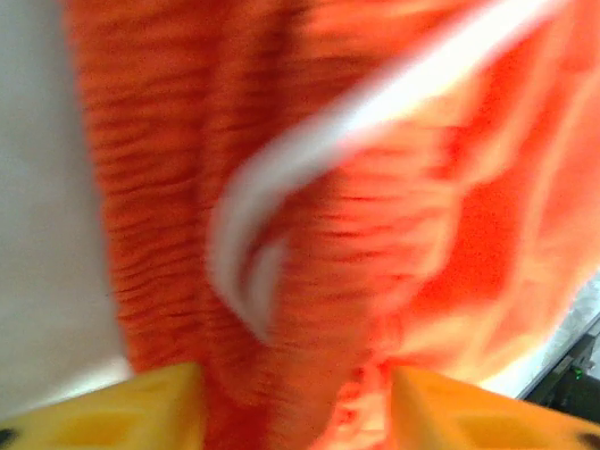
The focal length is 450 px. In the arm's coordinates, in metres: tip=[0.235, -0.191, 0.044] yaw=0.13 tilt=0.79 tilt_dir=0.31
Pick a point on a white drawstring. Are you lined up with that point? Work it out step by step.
White drawstring: at (277, 175)
Where the gripper would land if it went straight down: (296, 387)
Error right in the image ≈ -0.003 m
Error up in the image ≈ 0.046 m
Image right, in the arm's axes = (cos(yaw), sin(yaw)) = (cos(0.13), sin(0.13)) = (0.992, 0.130)
Image up, in the arm's axes = (-sin(yaw), cos(yaw)) = (-0.130, 0.992)
Move = error right × image right + error up × image up = -0.003 × (0.992, 0.130) + 0.046 × (-0.130, 0.992) = (-0.009, 0.045) m
New position = tip + move = (0.235, -0.191) + (-0.009, 0.045) = (0.226, -0.146) m
Distance to move = √((-0.009)² + 0.045²) = 0.046 m
Lined up (within 0.02 m)? 0.046 ≥ 0.02, so no
